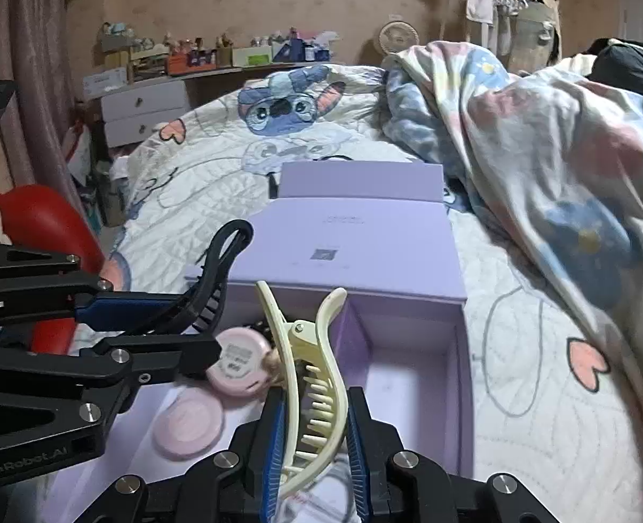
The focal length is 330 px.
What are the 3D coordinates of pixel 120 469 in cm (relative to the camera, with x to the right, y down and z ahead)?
(-14.4, 14.1, 16.5)

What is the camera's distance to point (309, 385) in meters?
0.11

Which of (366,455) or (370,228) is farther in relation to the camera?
(370,228)

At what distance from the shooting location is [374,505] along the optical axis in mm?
60

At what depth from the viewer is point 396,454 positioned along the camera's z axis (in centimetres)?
7.3

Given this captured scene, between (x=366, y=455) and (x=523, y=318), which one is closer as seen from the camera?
(x=366, y=455)

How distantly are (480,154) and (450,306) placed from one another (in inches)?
13.05

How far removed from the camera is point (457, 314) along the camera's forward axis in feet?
0.70

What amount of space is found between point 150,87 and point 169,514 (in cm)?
152.0

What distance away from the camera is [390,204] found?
39.0 cm

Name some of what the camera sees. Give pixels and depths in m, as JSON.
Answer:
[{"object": "black clip", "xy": [216, 271], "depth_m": 0.154}, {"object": "dresser", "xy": [141, 110], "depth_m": 1.177}, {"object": "box", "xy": [461, 404], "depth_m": 0.166}]

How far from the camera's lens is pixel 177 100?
121.0 centimetres

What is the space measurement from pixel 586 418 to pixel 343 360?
20.4 cm

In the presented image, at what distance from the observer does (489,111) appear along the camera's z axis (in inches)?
17.44

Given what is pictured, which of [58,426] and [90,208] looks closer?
[58,426]

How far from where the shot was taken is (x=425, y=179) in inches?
16.04

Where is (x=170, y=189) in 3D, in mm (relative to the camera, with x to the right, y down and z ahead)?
(-232, -117, 466)

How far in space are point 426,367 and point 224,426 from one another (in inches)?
6.10
